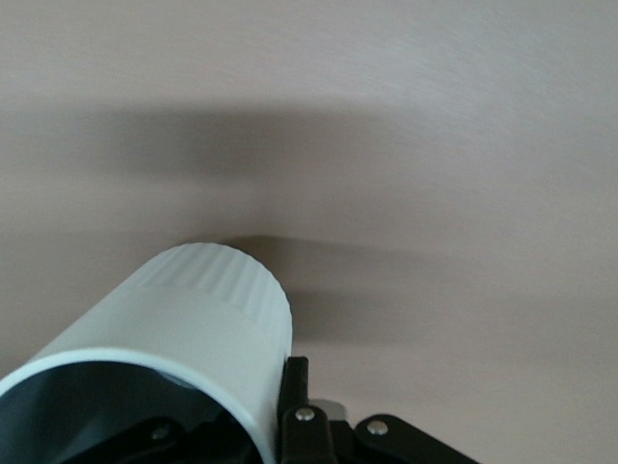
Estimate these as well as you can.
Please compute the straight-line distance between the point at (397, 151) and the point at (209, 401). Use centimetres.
13.8 cm
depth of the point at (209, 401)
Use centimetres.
19.7 cm
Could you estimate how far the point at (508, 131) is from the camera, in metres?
0.179 m
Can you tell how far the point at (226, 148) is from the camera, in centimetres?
18.8 cm
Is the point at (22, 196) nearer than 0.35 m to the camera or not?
yes
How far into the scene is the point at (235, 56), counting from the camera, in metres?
0.177 m
